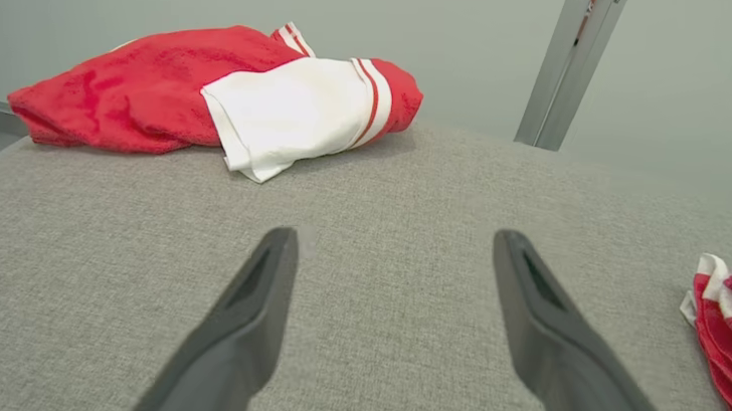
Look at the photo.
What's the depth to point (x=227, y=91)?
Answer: 34.3 cm.
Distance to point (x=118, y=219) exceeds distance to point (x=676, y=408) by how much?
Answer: 5.4 cm.
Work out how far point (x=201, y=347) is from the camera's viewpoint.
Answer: 7.4 cm.
